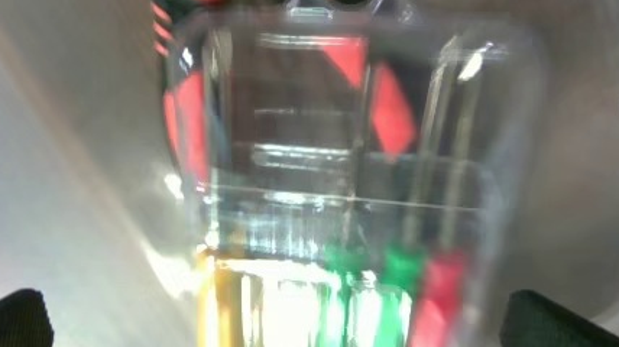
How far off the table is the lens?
5.1 inches.
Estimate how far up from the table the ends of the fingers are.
2.4 inches.
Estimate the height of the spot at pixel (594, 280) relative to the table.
0.0 inches.
